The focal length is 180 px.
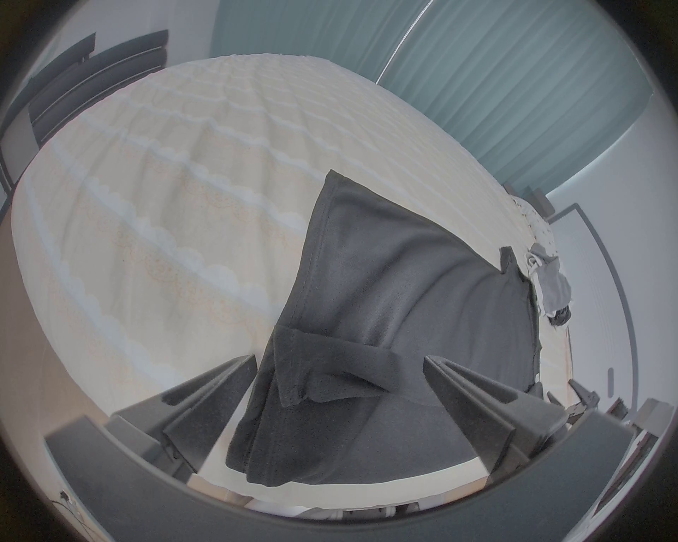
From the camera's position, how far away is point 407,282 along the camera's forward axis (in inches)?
6.92

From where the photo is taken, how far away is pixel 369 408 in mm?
123

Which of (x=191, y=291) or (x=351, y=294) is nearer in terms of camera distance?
(x=191, y=291)

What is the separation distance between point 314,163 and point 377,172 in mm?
101

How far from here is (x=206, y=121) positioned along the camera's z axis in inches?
6.56

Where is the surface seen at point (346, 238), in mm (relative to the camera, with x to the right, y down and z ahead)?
(7, -30, 167)

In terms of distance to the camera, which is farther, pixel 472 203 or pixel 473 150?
pixel 473 150

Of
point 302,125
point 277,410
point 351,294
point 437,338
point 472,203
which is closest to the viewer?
point 277,410

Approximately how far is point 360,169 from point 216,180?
7.24 inches

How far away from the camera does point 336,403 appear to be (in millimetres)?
113

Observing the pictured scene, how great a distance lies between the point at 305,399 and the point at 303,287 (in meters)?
0.081

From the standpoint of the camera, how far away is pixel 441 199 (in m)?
0.312

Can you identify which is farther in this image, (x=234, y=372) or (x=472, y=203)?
(x=472, y=203)

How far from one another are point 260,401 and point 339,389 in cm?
5.5

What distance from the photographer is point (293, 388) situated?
10.8 cm

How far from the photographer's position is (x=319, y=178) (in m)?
0.198

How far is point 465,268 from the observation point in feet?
0.778

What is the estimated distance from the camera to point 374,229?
7.29 inches

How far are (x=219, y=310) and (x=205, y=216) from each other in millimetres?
81

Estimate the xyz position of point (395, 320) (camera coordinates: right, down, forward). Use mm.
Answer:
(50, 43, 154)

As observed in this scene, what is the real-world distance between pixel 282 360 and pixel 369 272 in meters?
0.101

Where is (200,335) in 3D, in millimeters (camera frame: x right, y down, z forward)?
(-91, 42, 100)

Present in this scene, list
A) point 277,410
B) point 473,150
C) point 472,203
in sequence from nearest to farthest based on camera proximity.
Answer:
point 277,410, point 472,203, point 473,150
